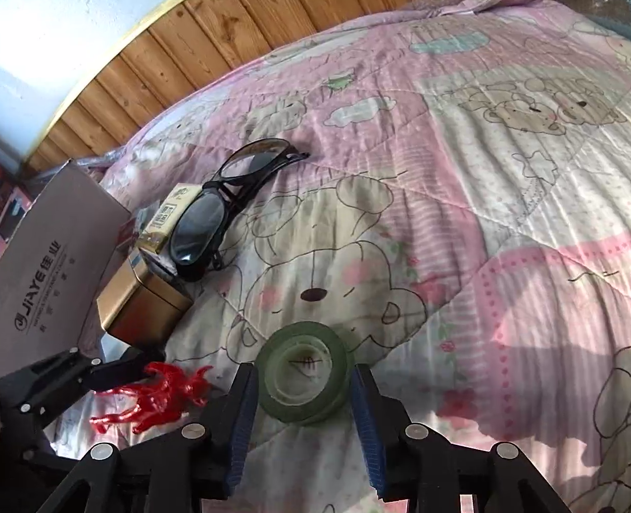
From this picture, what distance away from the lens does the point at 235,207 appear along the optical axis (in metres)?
0.236

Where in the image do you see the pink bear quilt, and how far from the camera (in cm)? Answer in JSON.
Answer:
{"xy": [531, 169], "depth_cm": 15.1}

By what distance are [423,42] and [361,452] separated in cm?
44.3

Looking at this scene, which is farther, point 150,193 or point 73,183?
point 150,193

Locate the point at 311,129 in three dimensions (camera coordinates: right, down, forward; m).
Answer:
(-0.002, -0.118, 0.273)

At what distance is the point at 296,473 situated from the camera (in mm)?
111

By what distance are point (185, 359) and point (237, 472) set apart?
121 millimetres

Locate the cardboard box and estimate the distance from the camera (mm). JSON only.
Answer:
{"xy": [51, 259], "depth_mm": 246}

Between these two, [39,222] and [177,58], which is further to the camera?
[177,58]

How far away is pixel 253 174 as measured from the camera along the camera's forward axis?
0.239 meters

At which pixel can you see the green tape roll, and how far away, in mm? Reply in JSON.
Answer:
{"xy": [304, 378], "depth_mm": 138}

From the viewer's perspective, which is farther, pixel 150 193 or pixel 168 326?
pixel 150 193

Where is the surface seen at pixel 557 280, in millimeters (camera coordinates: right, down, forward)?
(112, 7, 112)

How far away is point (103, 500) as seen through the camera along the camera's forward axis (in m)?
0.040

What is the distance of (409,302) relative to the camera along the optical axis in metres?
0.139

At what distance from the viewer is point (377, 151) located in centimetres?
21.5

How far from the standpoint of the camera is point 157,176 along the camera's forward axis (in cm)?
39.7

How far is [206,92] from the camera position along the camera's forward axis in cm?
53.9

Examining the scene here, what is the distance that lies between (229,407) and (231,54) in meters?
0.625

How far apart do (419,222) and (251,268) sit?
0.105 metres
